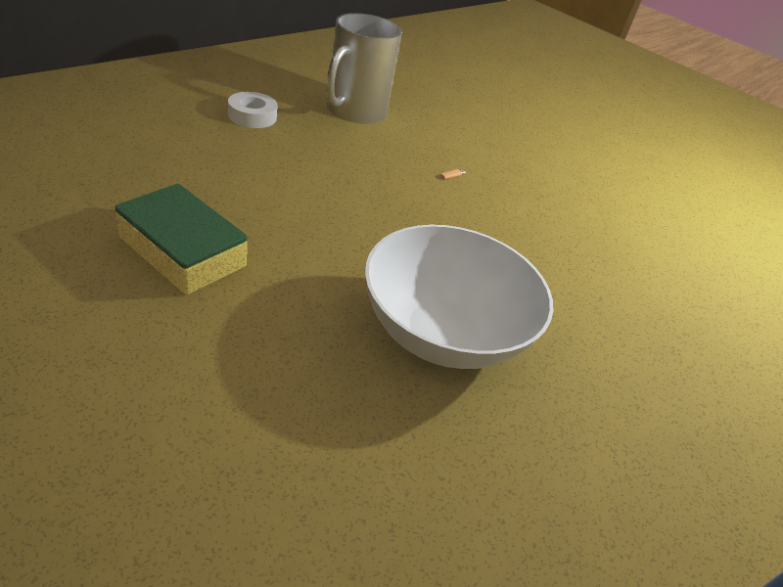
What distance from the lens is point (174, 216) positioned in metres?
0.550

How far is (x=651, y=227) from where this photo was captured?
757 mm

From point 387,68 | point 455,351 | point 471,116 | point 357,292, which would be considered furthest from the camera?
point 471,116

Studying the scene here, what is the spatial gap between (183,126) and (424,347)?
456 mm

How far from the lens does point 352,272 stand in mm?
593

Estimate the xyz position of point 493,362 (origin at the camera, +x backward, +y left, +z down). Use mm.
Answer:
(-478, -80, 54)

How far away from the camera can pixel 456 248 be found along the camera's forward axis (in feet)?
1.913

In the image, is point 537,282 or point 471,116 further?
point 471,116

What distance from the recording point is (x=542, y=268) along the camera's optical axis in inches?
25.70

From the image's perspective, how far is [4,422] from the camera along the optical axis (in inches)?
16.26

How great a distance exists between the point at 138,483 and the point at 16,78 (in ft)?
1.974

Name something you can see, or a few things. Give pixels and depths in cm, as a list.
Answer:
- sponge [181, 237]: 53.1 cm
- bowl [456, 295]: 58.4 cm

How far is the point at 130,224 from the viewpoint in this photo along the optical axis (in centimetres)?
54.2

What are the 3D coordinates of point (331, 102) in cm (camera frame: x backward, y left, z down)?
(-78.5, 7.7, -24.5)

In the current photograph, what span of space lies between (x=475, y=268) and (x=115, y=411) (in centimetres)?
33.1

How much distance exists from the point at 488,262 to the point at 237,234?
0.764 feet

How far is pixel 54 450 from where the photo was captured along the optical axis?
404 millimetres

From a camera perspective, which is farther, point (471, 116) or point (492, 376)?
point (471, 116)
